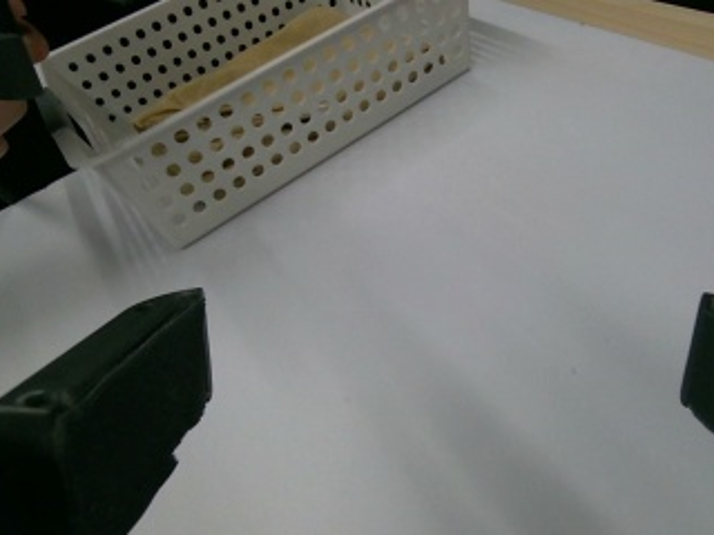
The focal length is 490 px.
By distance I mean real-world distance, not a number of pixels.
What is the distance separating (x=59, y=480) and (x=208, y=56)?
1.539 ft

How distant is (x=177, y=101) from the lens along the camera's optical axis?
1.315 ft

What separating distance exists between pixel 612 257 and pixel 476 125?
146 millimetres

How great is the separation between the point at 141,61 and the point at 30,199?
0.152 meters

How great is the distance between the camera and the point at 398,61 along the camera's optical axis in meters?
0.343

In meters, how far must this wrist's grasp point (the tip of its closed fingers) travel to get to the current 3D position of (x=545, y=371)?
0.127

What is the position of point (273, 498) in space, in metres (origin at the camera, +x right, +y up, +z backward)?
(-0.036, -0.100, -0.213)

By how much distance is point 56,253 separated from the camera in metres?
0.376

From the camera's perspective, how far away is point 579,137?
301 millimetres

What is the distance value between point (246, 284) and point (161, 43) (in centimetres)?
26.5

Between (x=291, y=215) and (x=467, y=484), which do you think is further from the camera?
(x=291, y=215)

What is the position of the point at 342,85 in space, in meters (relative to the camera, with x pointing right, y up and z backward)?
(-0.009, 0.123, -0.329)

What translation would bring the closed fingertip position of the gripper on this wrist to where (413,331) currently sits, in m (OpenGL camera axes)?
(0.011, -0.026, -0.134)

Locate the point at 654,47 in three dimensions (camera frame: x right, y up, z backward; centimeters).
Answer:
(21.9, 16.2, -33.8)

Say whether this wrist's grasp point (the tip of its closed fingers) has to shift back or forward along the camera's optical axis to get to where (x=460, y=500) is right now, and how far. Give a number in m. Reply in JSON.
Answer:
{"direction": "forward", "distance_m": 0.077}

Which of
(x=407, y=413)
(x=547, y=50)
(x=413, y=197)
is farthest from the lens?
(x=547, y=50)

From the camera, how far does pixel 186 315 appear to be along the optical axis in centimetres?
8.0

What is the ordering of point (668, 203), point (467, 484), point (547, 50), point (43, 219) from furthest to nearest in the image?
point (43, 219) > point (547, 50) > point (668, 203) > point (467, 484)

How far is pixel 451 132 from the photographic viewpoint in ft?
1.120

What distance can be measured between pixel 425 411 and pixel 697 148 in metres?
0.221

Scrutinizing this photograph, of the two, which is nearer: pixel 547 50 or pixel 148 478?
pixel 148 478

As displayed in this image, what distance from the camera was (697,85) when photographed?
30.0 centimetres

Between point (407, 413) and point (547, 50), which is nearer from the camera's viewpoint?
point (407, 413)

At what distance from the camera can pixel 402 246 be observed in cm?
28.5

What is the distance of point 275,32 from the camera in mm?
478

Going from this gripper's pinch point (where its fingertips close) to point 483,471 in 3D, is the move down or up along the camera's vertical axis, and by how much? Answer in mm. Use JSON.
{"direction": "down", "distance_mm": 77}

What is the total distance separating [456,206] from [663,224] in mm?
113
